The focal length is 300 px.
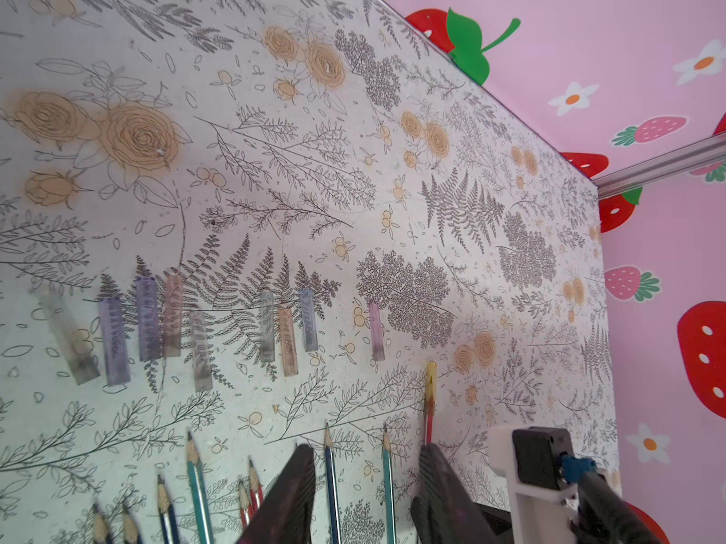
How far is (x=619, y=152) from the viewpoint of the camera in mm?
559

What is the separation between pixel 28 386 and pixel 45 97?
15.0cm

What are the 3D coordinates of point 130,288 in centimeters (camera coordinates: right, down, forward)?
(-13.9, 1.0, 18.6)

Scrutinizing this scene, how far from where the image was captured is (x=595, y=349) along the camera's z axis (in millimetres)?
501

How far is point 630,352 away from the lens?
555mm

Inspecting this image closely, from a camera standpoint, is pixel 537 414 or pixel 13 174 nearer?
pixel 13 174

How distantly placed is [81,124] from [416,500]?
0.357m

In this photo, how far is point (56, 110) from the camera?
0.182m

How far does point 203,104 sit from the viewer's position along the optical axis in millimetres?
226

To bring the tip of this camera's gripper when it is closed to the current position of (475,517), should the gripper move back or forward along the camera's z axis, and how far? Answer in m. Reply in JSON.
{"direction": "back", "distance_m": 0.031}

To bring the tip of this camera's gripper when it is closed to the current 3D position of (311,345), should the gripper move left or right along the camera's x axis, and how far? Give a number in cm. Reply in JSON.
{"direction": "left", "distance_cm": 4.2}

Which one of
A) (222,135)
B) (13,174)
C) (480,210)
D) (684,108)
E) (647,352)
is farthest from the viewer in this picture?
(647,352)

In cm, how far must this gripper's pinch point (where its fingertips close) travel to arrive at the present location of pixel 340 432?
16.2

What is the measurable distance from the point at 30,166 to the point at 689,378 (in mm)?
820

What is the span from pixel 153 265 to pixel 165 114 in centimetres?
9.7

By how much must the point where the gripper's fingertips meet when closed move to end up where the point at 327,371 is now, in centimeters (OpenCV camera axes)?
(-3.1, 2.2, 14.9)

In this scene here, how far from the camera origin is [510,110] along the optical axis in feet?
1.633

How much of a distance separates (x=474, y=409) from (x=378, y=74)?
351 millimetres

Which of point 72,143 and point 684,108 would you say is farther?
point 684,108

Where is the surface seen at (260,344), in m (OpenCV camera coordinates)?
(-0.074, 0.049, 0.219)

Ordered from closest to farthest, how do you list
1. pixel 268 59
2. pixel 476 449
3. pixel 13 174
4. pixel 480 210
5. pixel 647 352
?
pixel 13 174 → pixel 268 59 → pixel 476 449 → pixel 480 210 → pixel 647 352

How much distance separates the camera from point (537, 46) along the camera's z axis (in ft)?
1.315

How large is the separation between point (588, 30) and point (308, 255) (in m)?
0.436

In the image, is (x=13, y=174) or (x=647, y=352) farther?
(x=647, y=352)

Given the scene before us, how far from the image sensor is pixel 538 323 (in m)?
0.418

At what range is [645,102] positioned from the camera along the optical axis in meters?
0.459

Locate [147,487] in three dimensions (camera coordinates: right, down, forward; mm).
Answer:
(-123, 116, 174)
